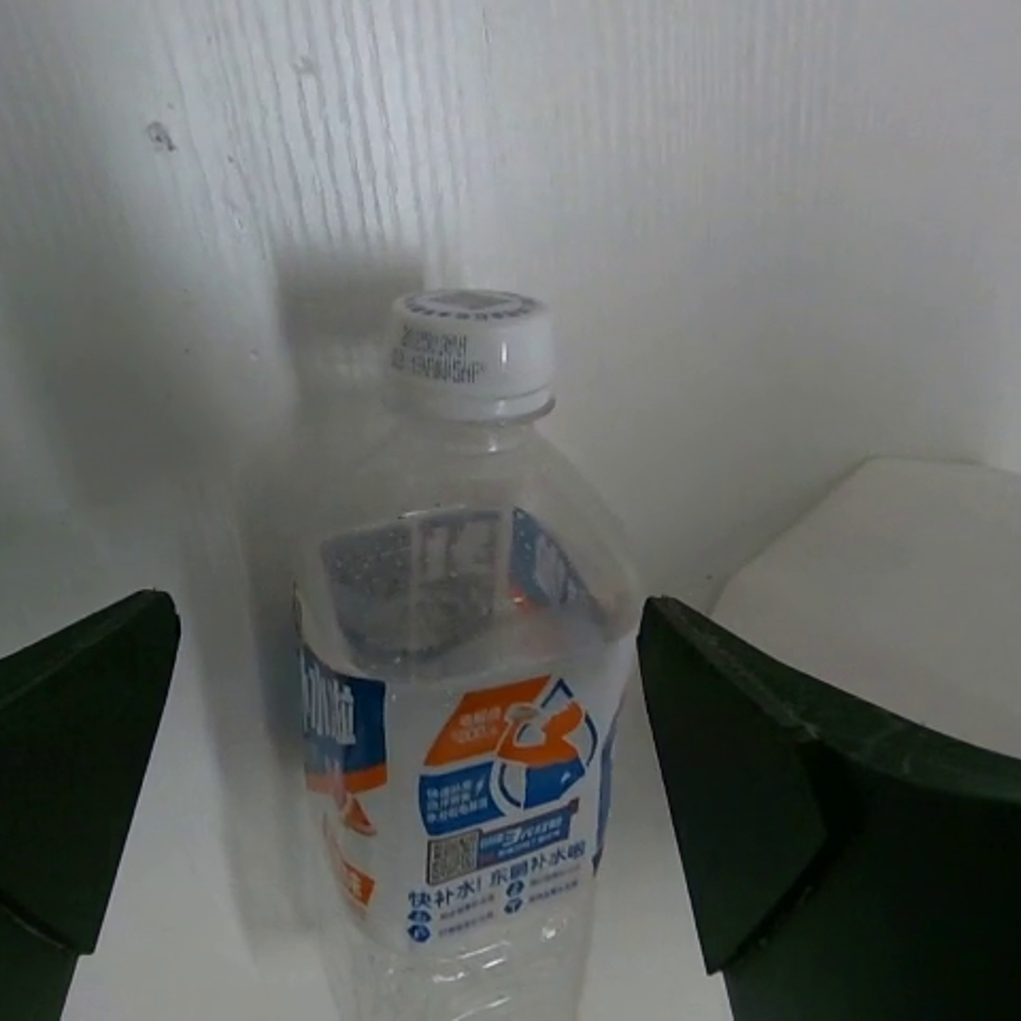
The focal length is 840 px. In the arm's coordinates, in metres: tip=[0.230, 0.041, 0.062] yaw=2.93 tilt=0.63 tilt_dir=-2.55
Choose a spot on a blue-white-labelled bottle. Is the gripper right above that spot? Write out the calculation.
Blue-white-labelled bottle: at (471, 586)
Spot straight below the gripper: (398, 607)
Gap right in the image ~ 0.013 m
Gap up in the image ~ 0.004 m
Image right, in the arm's axes = (cos(yaw), sin(yaw)) = (cos(2.93), sin(2.93)) = (-0.978, 0.210)
Image up, in the arm's axes = (-sin(yaw), cos(yaw)) = (-0.210, -0.978)
Move = gap right * image right + gap up * image up = 0.013 * (-0.978, 0.210) + 0.004 * (-0.210, -0.978) = (-0.014, -0.001) m
Target = tip + move = (0.230, 0.041) + (-0.014, -0.001) = (0.216, 0.040) m
Length of the move = sqrt((-0.014)**2 + (-0.001)**2) = 0.014 m
Lined up (within 0.02 m)? 0.014 < 0.02, so yes
